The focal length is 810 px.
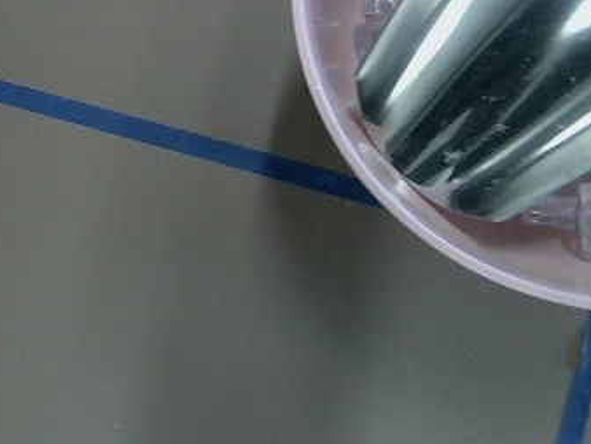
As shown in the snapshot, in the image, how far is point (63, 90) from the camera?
1.168 ft

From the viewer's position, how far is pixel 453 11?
10.56 inches

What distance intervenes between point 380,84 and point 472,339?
123 millimetres

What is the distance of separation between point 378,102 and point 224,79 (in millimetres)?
93

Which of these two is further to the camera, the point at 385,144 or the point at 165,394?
the point at 165,394

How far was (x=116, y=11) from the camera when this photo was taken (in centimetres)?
35.4

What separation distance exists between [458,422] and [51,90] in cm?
22.7

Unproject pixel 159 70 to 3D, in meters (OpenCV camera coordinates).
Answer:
(-0.060, -0.067, 0.352)

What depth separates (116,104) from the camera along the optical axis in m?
0.35

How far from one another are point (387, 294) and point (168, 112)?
123 mm

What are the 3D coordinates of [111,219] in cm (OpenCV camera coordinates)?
(-8.2, -0.1, 35.5)

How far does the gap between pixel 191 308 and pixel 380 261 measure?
0.08 meters

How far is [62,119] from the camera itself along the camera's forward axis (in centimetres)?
35.6

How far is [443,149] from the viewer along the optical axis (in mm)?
283

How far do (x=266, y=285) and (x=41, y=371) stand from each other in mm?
107

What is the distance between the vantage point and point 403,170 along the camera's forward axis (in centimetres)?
28.8

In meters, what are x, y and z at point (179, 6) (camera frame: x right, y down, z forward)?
(-0.052, -0.096, 0.351)

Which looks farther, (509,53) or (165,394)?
(165,394)

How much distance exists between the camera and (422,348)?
346mm

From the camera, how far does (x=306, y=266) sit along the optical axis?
0.35 m
